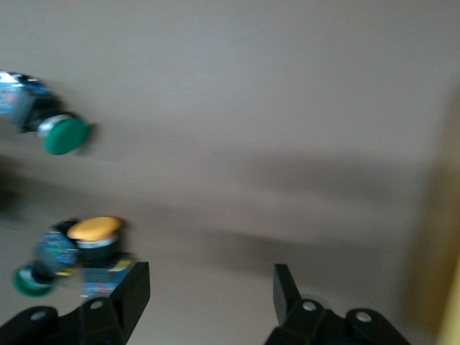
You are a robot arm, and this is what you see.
How much farther forward along the approach axis is the yellow button at x=93, y=229 than the fingertips, in metres?
0.082 metres
How far must I translate sideways so my jaws align with the yellow button at x=93, y=229, in metres?
left by 0.110 metres
